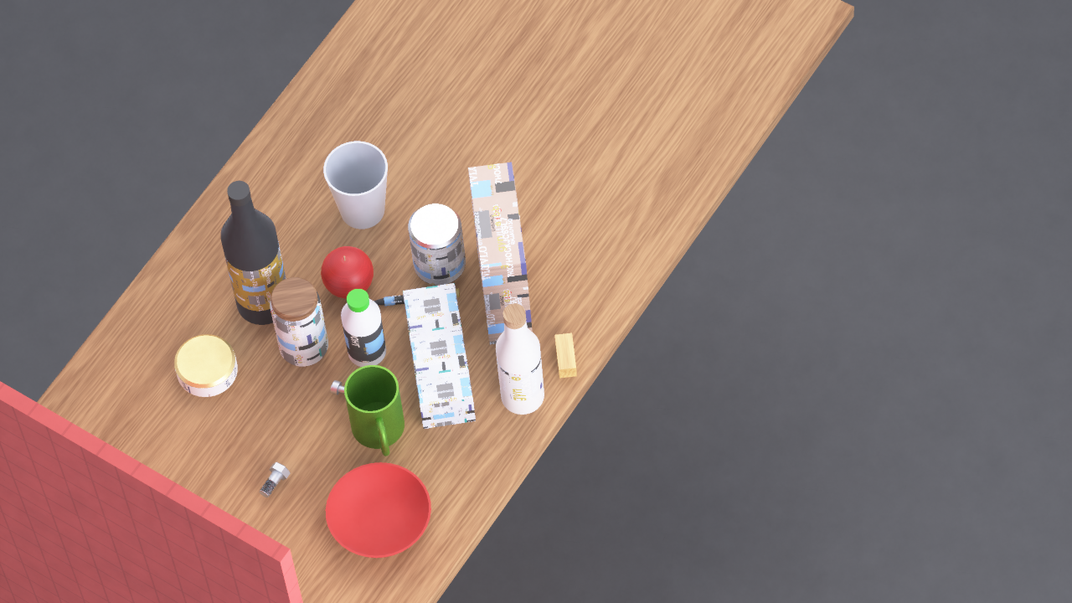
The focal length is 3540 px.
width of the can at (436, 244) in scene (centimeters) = 7
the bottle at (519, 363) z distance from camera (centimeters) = 476
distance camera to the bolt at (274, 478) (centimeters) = 482
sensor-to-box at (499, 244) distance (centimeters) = 477
